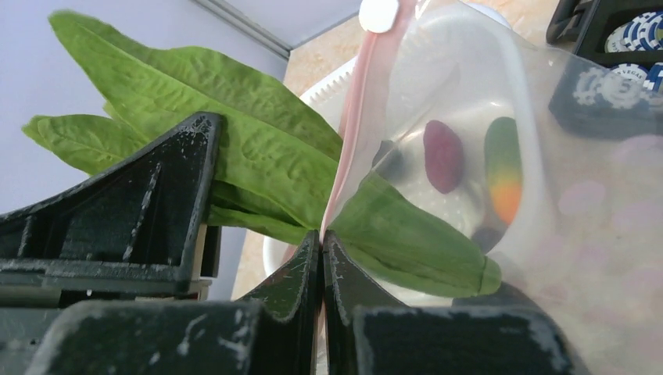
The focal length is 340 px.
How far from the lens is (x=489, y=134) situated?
346 millimetres

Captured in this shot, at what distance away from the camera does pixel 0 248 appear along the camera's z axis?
12.3 cm

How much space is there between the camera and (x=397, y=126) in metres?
0.37

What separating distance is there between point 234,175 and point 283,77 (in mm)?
847

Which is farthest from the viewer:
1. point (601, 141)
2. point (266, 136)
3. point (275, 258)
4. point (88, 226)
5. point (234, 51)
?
point (234, 51)

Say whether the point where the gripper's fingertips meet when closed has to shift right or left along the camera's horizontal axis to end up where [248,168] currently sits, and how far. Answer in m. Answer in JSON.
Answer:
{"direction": "left", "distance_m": 0.036}

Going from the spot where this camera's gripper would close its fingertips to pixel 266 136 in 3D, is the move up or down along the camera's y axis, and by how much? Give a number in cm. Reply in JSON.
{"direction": "up", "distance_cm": 4.7}

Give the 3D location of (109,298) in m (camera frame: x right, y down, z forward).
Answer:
(-0.084, 0.041, 0.126)

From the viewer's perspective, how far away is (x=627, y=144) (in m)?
0.31

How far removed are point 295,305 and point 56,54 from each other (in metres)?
0.79

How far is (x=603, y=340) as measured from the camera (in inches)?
11.39

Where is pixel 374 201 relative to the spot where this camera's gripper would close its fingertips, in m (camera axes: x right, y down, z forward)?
(0.025, -0.015, 0.017)

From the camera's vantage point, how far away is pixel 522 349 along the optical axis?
31 mm

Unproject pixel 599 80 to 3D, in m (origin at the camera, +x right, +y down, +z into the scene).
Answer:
(0.242, -0.099, 0.302)

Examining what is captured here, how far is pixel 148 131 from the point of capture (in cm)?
16.8

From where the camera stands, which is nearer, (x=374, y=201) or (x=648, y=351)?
(x=374, y=201)

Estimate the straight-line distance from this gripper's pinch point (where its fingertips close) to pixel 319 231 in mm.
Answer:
3

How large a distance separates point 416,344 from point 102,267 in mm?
132

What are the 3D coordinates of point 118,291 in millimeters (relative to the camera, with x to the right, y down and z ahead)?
(-78, 37, 122)

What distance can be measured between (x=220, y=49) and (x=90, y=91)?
0.30m

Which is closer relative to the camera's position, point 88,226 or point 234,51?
point 88,226

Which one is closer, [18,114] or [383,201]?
[383,201]

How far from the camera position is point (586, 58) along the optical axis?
320 millimetres

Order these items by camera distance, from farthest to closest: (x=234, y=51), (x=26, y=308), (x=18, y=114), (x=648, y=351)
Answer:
(x=234, y=51), (x=18, y=114), (x=648, y=351), (x=26, y=308)

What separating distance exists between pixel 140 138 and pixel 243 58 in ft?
2.54

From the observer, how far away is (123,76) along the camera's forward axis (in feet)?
0.57

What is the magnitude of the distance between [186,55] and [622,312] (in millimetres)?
388
